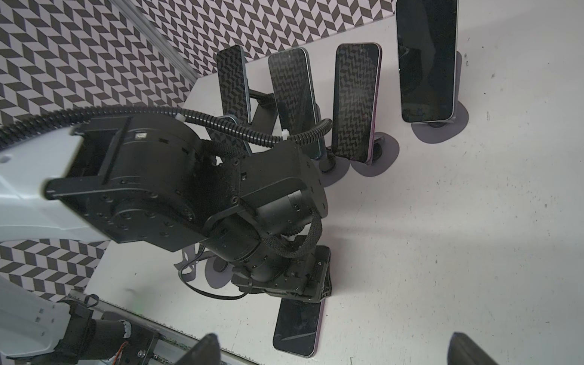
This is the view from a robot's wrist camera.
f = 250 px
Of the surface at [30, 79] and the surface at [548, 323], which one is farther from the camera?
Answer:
the surface at [30, 79]
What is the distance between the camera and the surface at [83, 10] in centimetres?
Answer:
79.3 cm
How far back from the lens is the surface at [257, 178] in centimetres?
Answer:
20.1 cm
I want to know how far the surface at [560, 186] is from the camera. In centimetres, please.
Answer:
25.3 cm
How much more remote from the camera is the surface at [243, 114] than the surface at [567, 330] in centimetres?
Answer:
35.6 cm
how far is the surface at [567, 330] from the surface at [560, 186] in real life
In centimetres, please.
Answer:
15.2 cm
